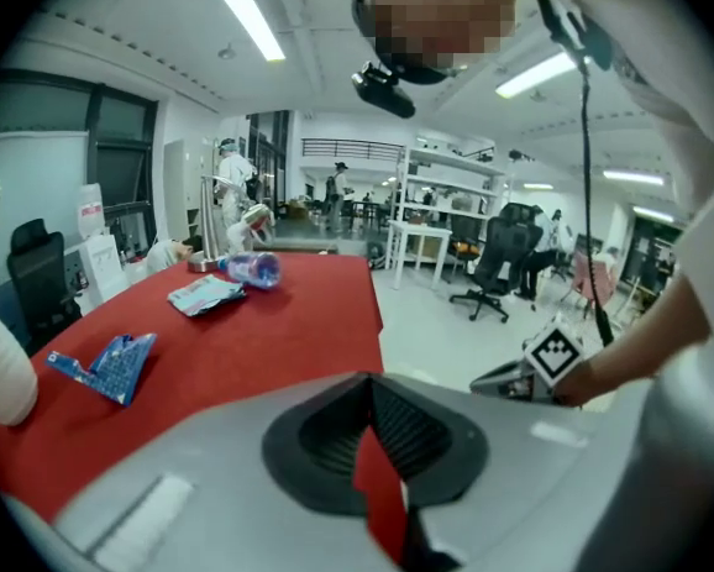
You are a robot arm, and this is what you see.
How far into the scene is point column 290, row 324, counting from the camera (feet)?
Around 0.9 feet.

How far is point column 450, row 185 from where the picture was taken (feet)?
Around 8.5 feet.

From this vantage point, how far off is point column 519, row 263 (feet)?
Around 4.4 feet.

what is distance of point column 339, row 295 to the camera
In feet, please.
Around 1.1 feet.

